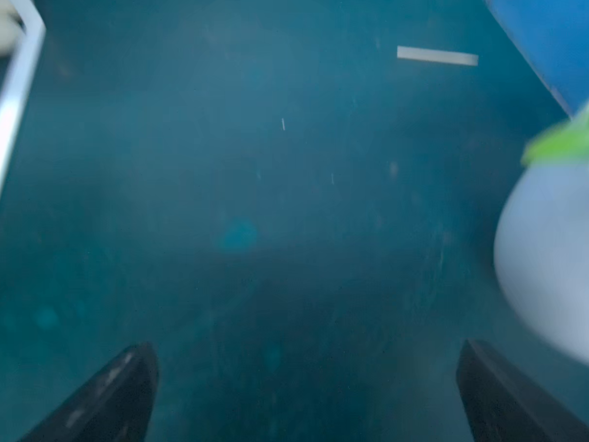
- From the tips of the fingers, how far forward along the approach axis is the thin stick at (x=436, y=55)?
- Close to 21.2 cm.
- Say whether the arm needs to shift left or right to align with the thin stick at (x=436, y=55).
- Should be right.
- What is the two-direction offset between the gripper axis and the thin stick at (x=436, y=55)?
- Go 10.3 cm right and 5.7 cm up.
